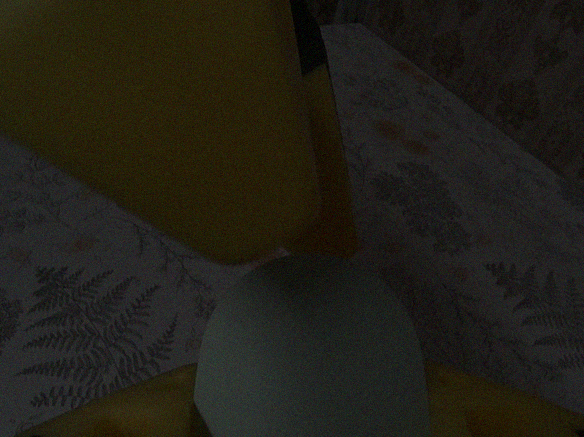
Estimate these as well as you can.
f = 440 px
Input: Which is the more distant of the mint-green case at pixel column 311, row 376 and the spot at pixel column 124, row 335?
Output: spot at pixel column 124, row 335
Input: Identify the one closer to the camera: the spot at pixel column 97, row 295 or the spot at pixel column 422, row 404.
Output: spot at pixel column 422, row 404
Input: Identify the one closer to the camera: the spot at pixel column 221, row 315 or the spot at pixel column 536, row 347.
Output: spot at pixel column 221, row 315
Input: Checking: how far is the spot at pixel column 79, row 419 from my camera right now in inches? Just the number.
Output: 2.7
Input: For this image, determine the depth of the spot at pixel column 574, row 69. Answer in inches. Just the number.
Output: 19.8
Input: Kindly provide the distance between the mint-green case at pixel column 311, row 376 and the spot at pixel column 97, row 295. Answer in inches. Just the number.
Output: 11.2
